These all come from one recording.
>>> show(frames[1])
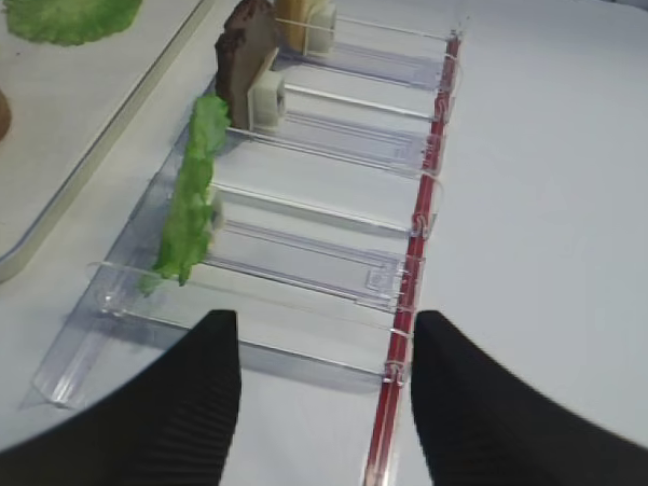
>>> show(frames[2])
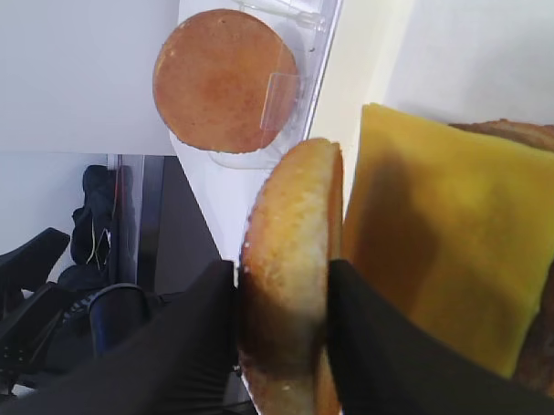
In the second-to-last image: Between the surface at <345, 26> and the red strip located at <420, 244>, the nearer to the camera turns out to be the red strip located at <420, 244>.
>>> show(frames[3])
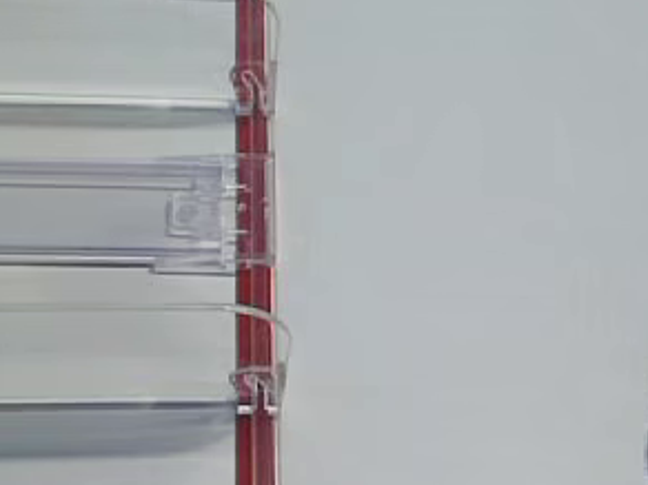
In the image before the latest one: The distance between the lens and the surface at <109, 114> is 77.2 centimetres.
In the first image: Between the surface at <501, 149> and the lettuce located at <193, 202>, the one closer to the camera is the lettuce located at <193, 202>.
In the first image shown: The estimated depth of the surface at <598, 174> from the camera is 40.1 centimetres.
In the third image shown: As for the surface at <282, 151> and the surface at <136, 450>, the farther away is the surface at <282, 151>.
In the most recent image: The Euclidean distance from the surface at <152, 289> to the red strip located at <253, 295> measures 3.0 centimetres.
